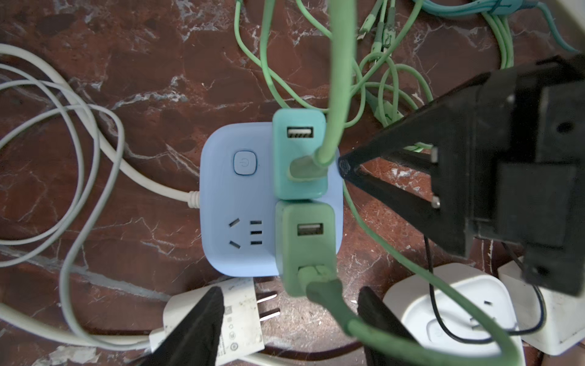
Input: Suppose someone stood far beyond both objects, looking straight back toward the camera. Which would be farther from them, the green plug block at pixel (291, 250) or the pale blue square socket block at pixel (221, 203)?
Output: the green plug block
Input: Considering only the pale blue square socket block at pixel (221, 203) and the green plug block at pixel (291, 250), is the green plug block at pixel (291, 250) in the background or the foreground?
Output: the foreground
Input: If objects were handed over in order from the top of the image to the bottom, which of the teal plug block at pixel (285, 155) or the green plug block at pixel (291, 250) would be handed over last?
Output: the green plug block
